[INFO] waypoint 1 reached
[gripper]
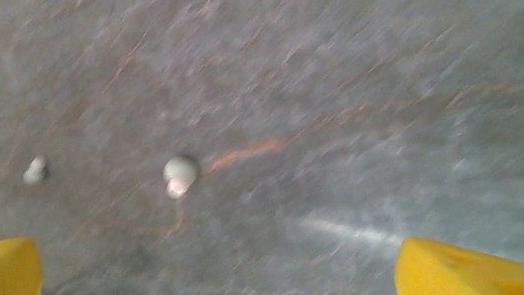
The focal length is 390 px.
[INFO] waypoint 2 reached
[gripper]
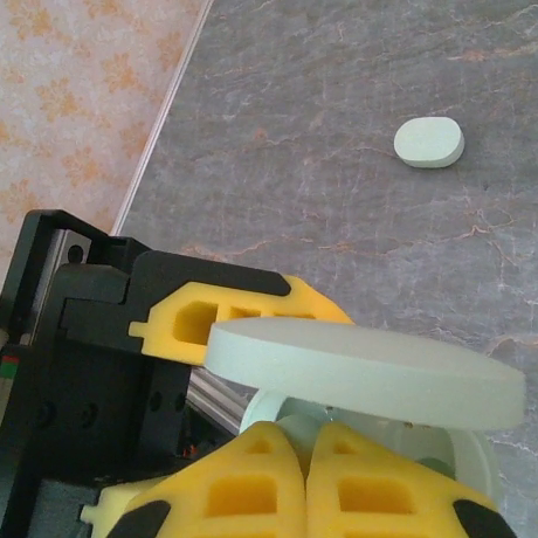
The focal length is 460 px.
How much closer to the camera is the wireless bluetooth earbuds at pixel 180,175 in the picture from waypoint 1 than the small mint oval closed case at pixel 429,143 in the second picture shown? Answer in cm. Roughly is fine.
15cm
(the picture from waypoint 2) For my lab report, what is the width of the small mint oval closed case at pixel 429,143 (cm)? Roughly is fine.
6cm
